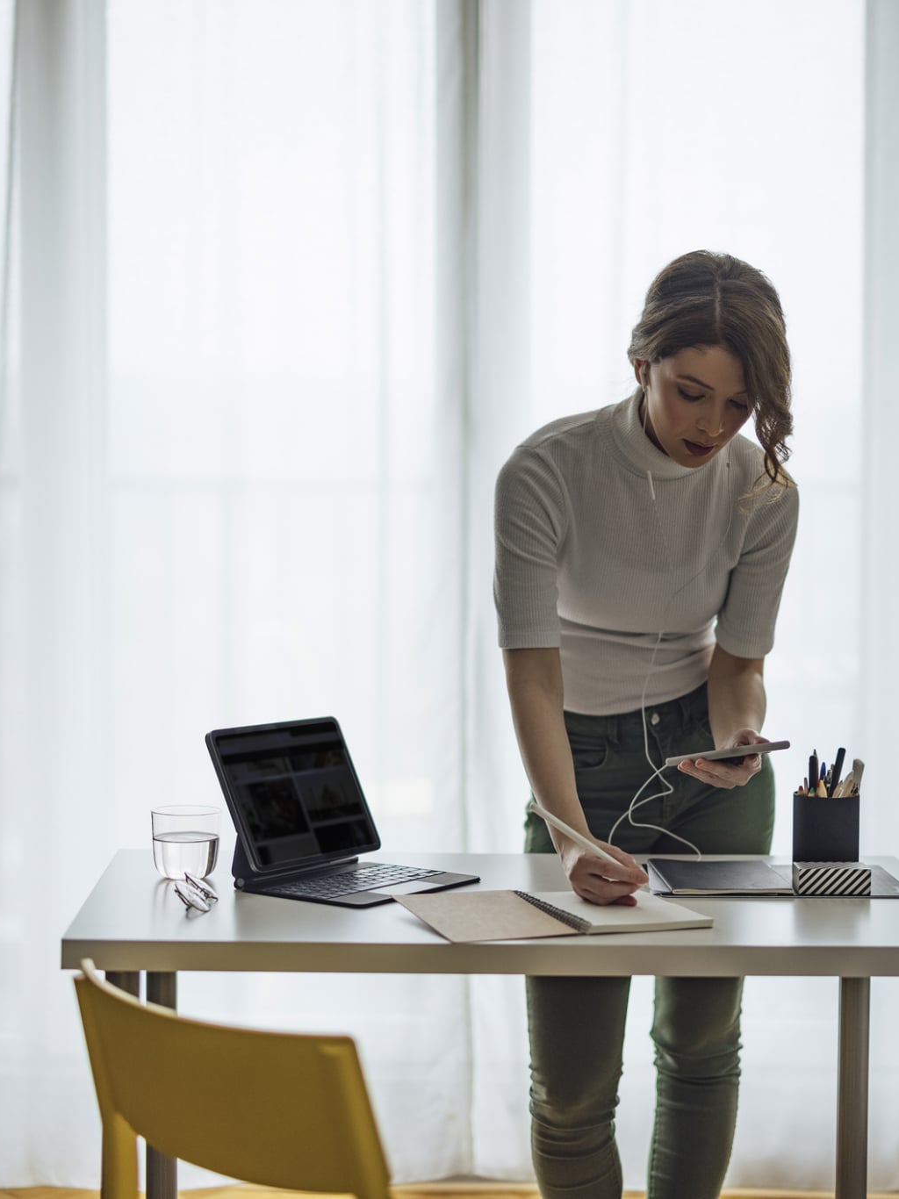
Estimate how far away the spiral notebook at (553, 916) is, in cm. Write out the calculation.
Opposite edges: (415, 916), (707, 916)
Real size ~ 33.2 cm
Size in pixels = 707 - 415 = 292 px
Focal length ~ 1540 px
Distance from the camera = focal length * real size / size in pixels = 1540 * 33.2 / 292 = 175.1 cm
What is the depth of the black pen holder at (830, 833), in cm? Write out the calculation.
Opposite edges: (792, 829), (859, 829)
Real size ~ 8.6 cm
Size in pixels = 859 - 792 = 67 px
Distance from the camera = focal length * real size / size in pixels = 1540 * 8.6 / 67 = 197.7 cm
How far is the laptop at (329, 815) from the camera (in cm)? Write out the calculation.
Opposite edges: (234, 877), (478, 877)
Real size ~ 30.9 cm
Size in pixels = 478 - 234 = 244 px
Distance from the camera = focal length * real size / size in pixels = 1540 * 30.9 / 244 = 195.0 cm
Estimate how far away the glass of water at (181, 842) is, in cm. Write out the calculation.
Opposite edges: (178, 805), (178, 879)
Real size ~ 9.2 cm
Size in pixels = 879 - 805 = 74 px
Distance from the camera = focal length * real size / size in pixels = 1540 * 9.2 / 74 = 191.5 cm
